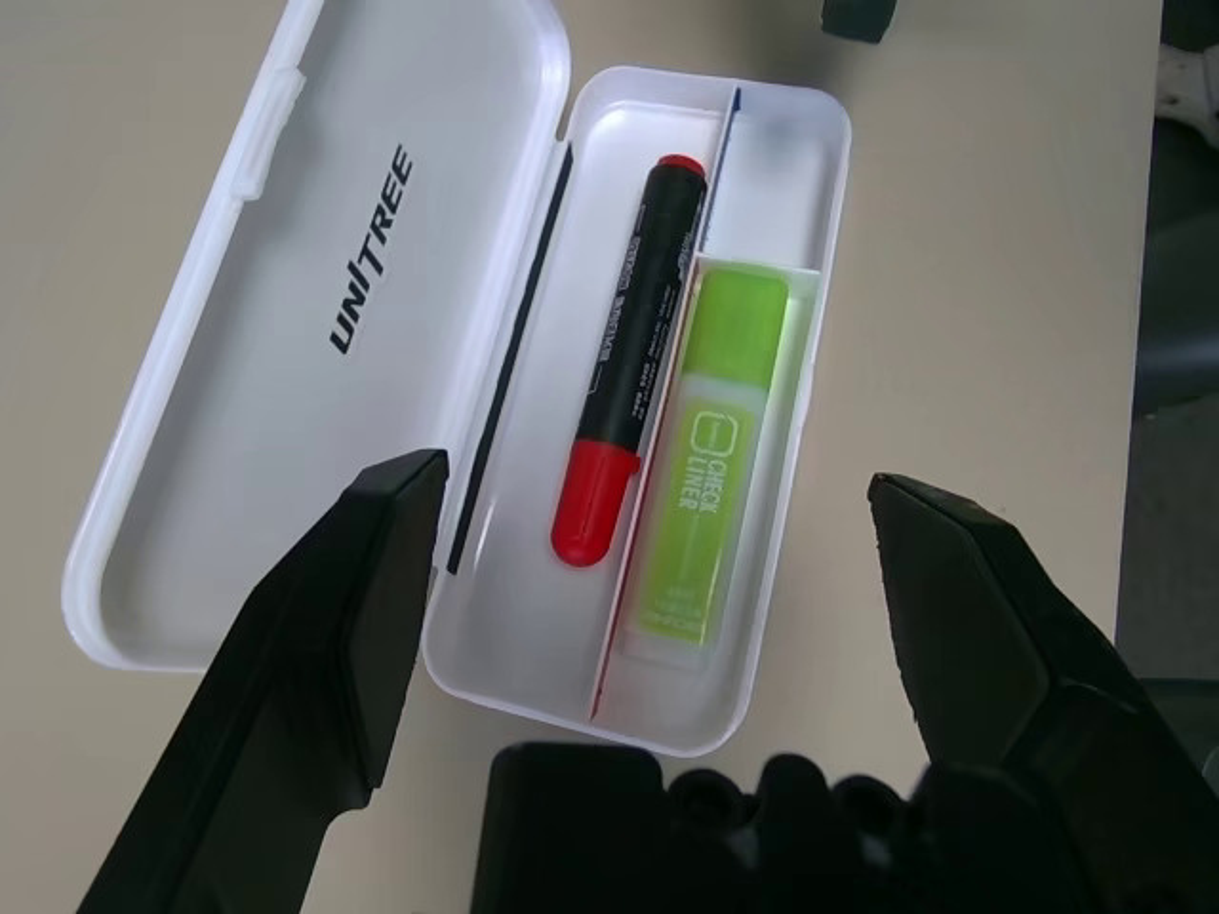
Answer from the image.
Lengthwise, the red marker comes in at around 12 centimetres.
